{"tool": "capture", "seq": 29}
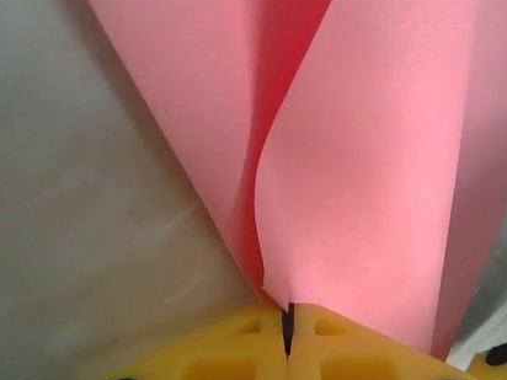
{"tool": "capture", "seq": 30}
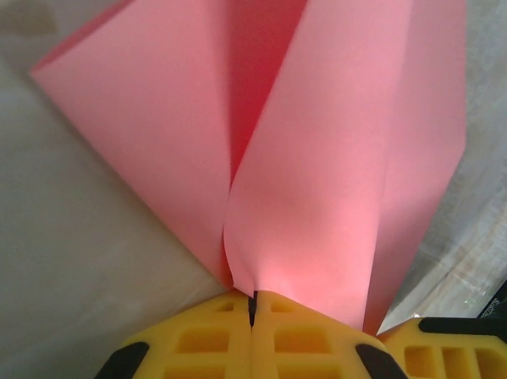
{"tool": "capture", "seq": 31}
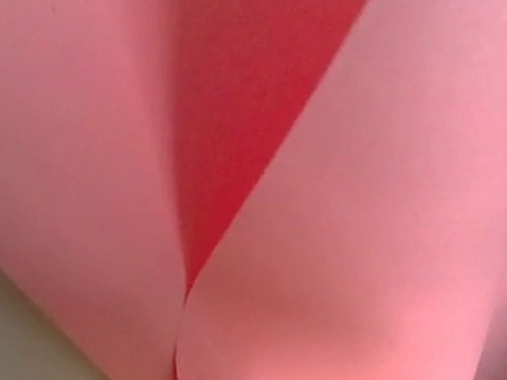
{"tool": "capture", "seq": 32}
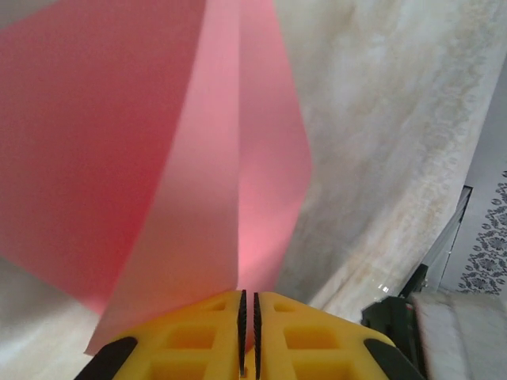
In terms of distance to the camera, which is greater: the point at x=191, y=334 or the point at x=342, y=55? The point at x=342, y=55
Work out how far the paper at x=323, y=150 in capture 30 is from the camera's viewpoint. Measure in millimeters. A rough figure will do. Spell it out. Seventy-eight millimetres
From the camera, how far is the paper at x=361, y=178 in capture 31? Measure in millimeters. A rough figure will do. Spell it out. Eighty-eight millimetres
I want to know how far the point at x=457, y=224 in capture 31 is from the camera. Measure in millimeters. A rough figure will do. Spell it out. One hundred eight millimetres
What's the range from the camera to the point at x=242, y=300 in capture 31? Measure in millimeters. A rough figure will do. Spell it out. Eighty-two millimetres
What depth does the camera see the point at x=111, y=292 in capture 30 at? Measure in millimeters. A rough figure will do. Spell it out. Sixty-six millimetres
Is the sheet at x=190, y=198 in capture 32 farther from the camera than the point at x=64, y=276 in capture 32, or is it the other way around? The sheet at x=190, y=198 in capture 32
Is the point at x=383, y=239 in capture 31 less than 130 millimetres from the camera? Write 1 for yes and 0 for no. 1
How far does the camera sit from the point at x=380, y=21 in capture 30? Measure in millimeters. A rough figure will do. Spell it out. Seventy millimetres
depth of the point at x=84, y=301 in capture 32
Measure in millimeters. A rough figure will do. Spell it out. Ninety millimetres
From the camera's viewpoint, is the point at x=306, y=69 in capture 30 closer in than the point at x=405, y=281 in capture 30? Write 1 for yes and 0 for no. 1
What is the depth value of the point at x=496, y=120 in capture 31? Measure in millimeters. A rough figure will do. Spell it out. One hundred five millimetres
